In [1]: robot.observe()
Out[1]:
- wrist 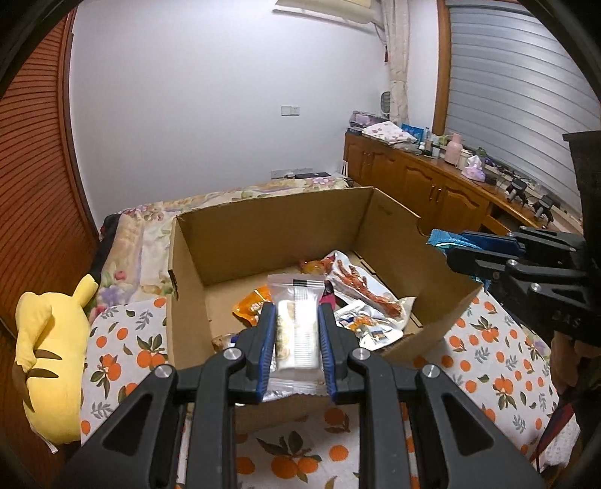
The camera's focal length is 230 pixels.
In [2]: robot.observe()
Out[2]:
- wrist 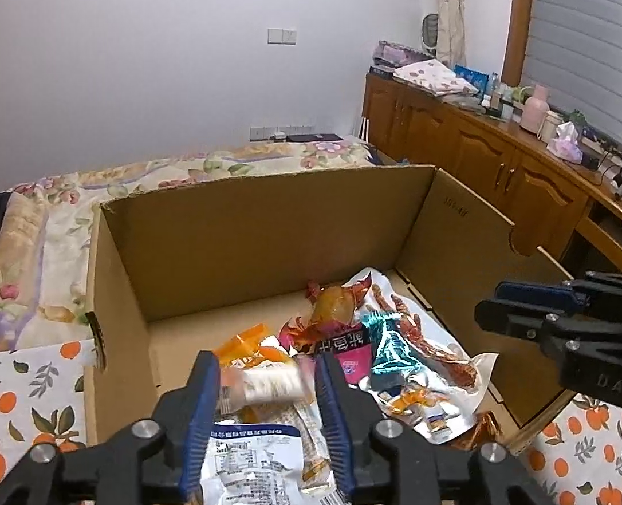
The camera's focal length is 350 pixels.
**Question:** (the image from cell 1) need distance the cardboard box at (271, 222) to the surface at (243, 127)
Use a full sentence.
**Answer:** distance from the cardboard box at (271, 222) to the surface at (243, 127) is roughly 173 centimetres

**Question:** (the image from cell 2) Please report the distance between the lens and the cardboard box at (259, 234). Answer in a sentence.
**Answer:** The camera's distance to the cardboard box at (259, 234) comes out to 28 centimetres.

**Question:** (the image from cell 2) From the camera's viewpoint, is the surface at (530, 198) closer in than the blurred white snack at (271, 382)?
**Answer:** No.

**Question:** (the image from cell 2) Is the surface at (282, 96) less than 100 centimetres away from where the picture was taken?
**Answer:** No.

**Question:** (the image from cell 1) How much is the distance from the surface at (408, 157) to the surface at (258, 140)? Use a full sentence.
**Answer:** The surface at (408, 157) and the surface at (258, 140) are 122 centimetres apart.

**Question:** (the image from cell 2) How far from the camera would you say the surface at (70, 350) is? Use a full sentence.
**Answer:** The camera is separated from the surface at (70, 350) by 24 centimetres.

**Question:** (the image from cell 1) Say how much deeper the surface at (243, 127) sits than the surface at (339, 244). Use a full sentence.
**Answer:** With the surface at (339, 244) set to zero depth, the surface at (243, 127) sits at 129 centimetres.

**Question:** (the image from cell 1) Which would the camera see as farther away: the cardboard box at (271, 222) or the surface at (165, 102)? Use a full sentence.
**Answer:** Between the cardboard box at (271, 222) and the surface at (165, 102), the one lying at greater depth is the surface at (165, 102).

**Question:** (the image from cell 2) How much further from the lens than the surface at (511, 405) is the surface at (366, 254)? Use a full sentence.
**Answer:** The surface at (366, 254) is more remote from the camera than the surface at (511, 405) by 10 centimetres.

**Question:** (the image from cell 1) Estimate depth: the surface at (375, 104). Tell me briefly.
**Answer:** The surface at (375, 104) is at a depth of 195 centimetres.

